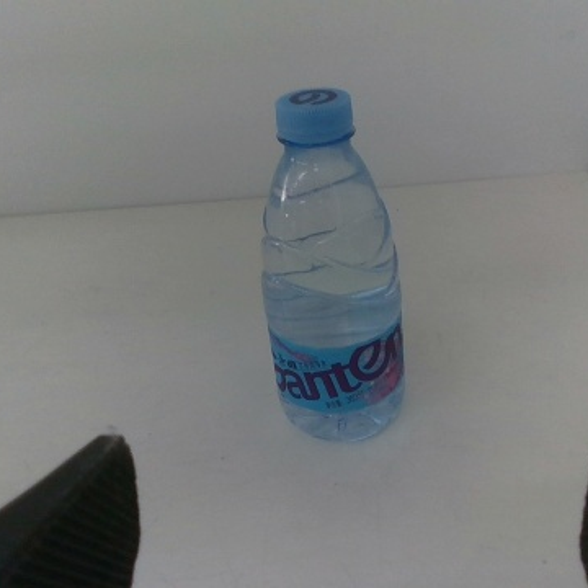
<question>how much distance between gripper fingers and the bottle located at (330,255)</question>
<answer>Around 20.4 cm to the bottle located at (330,255).</answer>
